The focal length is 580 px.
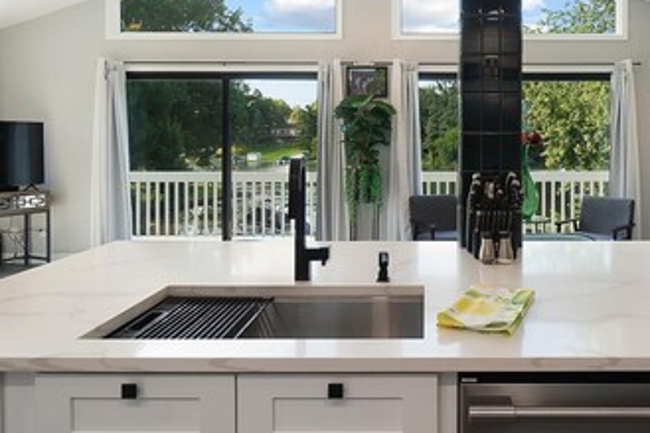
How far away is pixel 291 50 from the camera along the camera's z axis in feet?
19.3

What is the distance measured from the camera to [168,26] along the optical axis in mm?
6118

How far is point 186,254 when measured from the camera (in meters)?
2.33

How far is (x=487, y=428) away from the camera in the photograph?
4.01ft

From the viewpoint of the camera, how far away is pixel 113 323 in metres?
1.59

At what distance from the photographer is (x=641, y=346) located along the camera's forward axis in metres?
1.15

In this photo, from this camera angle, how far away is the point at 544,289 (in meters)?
1.61

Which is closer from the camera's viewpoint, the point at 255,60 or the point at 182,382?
the point at 182,382

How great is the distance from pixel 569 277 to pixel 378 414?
2.65 feet

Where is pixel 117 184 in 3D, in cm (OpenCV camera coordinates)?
(-200, -36, 633)

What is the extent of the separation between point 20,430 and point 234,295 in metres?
0.62

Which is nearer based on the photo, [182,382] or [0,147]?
[182,382]

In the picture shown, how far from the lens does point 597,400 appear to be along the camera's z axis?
1158mm

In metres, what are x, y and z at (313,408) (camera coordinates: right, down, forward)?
(-0.01, 0.38, 1.28)

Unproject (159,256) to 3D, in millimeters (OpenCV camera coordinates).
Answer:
(-577, 127, 2308)

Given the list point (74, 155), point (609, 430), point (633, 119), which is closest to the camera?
point (609, 430)

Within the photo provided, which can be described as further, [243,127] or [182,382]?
[243,127]

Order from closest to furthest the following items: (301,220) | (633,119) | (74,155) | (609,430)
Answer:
1. (609,430)
2. (301,220)
3. (633,119)
4. (74,155)

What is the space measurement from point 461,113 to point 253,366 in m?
1.35

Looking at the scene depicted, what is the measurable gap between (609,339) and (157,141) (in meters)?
5.73

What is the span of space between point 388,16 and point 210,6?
5.91ft

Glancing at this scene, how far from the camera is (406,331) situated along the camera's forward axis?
1773 mm

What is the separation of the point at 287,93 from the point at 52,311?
4596mm
